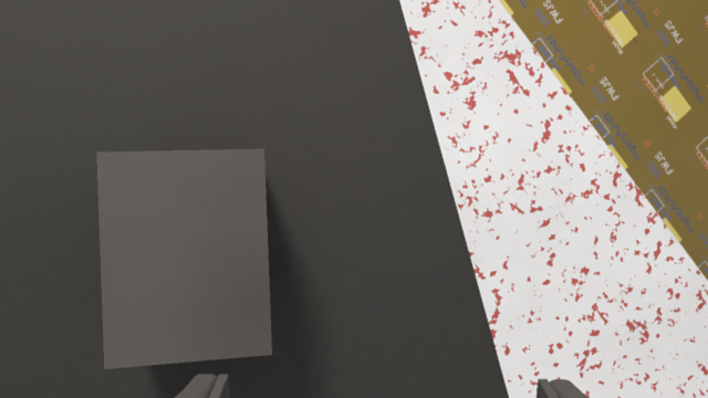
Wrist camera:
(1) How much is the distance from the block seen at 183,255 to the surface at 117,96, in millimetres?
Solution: Just about 108 mm.
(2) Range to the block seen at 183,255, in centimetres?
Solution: The depth is 22.3 cm.
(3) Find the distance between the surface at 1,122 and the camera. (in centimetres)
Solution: It's about 27.5 cm away.
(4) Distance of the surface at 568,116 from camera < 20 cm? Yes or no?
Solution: no
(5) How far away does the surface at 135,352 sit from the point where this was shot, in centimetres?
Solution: I'd estimate 21.9 cm.
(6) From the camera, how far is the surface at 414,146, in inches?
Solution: 12.3 in from the camera.
